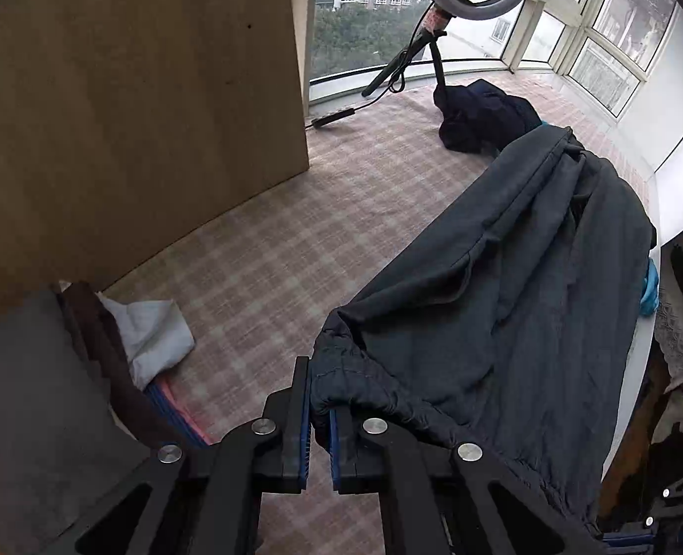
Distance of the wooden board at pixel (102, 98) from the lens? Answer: 16.3 cm
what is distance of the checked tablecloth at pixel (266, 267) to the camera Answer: 32.9 cm
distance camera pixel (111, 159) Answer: 20.7 cm
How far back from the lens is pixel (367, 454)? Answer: 7.0 cm
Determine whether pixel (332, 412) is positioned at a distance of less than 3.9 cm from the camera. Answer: No
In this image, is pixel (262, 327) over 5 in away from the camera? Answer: Yes
